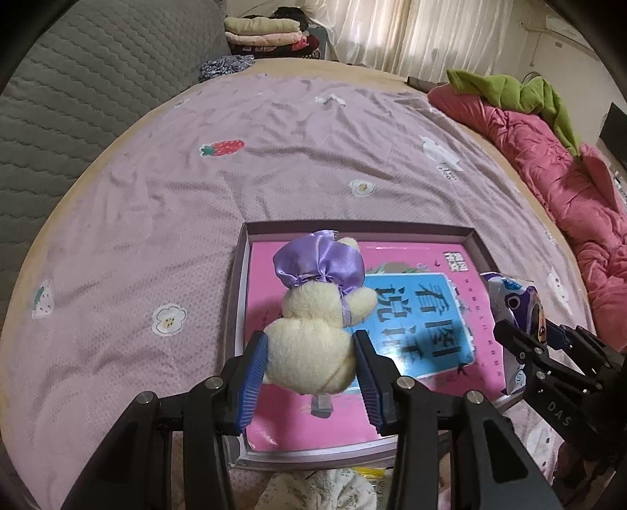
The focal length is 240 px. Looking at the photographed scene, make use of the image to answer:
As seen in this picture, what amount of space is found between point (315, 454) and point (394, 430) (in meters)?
0.127

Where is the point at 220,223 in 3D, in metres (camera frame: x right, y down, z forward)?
(-0.109, -0.061, 0.272)

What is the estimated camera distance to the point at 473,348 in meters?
0.208

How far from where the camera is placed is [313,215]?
0.969 ft

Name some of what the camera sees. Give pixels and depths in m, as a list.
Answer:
- fuzzy cream plush bunny (314, 334): 0.109 m
- shallow box (353, 228): 0.268 m
- glossy pink book (412, 314): 0.229 m

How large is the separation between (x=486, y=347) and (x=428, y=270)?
118mm

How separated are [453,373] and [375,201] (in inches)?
9.39

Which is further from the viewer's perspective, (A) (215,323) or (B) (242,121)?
(B) (242,121)

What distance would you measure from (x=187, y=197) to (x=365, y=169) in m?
0.265

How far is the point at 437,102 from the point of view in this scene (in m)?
0.696

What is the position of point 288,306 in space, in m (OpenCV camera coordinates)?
(-0.012, 0.017, 0.124)

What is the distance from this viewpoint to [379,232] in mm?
275

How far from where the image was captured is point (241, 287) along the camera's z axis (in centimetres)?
22.7

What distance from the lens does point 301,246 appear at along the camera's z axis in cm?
13.4

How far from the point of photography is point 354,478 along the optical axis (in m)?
0.127

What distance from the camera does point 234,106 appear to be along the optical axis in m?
0.448

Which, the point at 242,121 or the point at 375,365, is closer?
the point at 375,365

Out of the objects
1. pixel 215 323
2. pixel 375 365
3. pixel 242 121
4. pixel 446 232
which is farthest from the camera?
pixel 242 121
